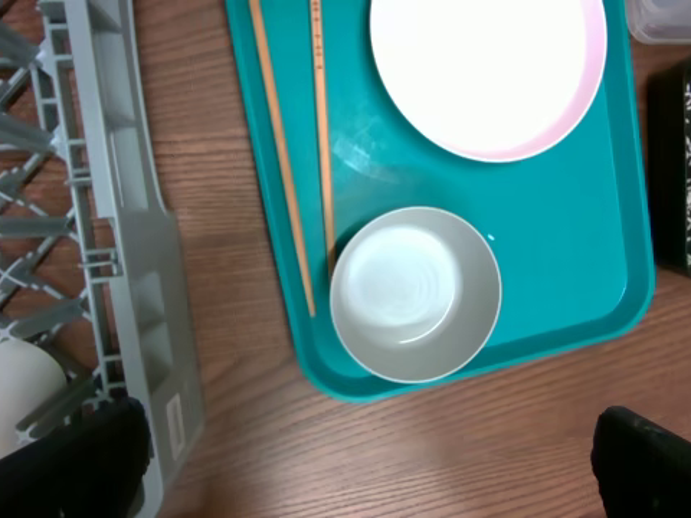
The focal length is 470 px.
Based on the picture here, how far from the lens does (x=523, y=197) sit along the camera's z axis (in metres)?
0.368

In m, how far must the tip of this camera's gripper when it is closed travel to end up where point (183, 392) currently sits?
0.237

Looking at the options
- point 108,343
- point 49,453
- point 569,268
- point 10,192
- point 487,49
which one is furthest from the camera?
point 569,268

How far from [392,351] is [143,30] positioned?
0.929ft

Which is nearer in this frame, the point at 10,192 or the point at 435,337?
the point at 10,192

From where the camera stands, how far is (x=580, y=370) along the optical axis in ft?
1.283

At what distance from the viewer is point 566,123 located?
351mm

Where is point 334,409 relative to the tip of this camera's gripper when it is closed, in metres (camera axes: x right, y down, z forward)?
(-0.013, 0.082, 0.268)

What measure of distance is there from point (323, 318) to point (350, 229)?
0.070 m

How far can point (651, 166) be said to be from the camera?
0.381 meters

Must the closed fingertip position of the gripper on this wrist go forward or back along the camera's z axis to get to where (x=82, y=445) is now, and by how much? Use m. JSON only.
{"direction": "back", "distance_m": 0.018}

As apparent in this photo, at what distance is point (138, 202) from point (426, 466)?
0.961 feet

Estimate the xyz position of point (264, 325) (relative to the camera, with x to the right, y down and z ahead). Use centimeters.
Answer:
(-5.9, 4.9, 35.0)

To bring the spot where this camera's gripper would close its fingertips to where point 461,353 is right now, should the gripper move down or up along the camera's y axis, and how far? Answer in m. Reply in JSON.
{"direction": "down", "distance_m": 0.033}

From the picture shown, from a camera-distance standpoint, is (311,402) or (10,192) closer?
(10,192)

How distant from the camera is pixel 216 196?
0.338 metres

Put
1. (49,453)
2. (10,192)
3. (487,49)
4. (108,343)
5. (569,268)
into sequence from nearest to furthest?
1. (49,453)
2. (10,192)
3. (108,343)
4. (487,49)
5. (569,268)

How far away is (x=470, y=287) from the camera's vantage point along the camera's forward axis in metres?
0.347

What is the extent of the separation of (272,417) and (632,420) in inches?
12.16

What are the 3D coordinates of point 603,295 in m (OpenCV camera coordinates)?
(0.221, 0.031, 0.386)

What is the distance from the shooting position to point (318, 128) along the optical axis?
1.114 feet

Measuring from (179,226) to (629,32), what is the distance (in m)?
0.388

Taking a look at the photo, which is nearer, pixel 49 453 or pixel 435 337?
pixel 49 453

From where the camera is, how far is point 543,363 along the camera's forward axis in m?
0.386

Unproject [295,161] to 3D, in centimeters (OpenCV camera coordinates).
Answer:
(-3.5, -7.0, 34.0)

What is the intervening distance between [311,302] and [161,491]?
6.01 inches

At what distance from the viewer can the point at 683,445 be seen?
0.071m
